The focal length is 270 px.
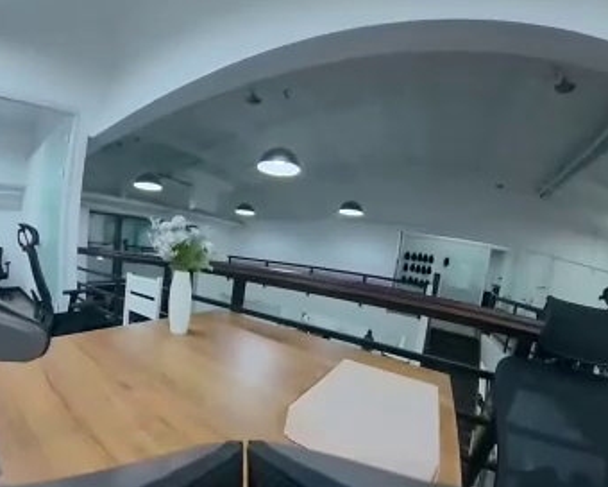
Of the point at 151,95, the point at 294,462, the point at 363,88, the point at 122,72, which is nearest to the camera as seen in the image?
the point at 294,462

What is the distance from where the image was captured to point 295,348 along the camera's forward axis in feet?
2.744

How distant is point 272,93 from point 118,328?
366.6 cm

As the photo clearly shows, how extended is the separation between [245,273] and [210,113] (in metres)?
3.622

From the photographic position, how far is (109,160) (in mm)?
4252

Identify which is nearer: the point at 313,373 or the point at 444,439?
the point at 444,439

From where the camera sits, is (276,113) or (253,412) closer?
(253,412)

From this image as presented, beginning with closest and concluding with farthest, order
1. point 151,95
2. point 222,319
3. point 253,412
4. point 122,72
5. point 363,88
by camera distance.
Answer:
point 253,412 < point 222,319 < point 151,95 < point 122,72 < point 363,88

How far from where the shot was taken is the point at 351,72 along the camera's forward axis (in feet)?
10.157

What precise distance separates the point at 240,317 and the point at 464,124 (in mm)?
4155

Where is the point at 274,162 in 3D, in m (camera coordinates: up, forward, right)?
(0.946, 3.142, -0.319)

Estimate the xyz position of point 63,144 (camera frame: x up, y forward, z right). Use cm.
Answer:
(116.9, 209.0, -234.0)

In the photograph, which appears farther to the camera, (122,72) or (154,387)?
(122,72)

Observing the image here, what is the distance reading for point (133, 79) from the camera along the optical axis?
1948 mm

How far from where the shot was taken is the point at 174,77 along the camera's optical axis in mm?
1669

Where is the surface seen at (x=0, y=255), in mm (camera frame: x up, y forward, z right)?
(123, 2556, -4503)

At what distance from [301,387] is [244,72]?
5.529 feet

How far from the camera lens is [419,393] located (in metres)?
0.516

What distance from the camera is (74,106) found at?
197.6 cm

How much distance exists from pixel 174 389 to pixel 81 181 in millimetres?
2672

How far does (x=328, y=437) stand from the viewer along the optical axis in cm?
34.0

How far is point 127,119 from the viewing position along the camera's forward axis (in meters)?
1.932

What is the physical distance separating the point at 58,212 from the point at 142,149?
3197 mm
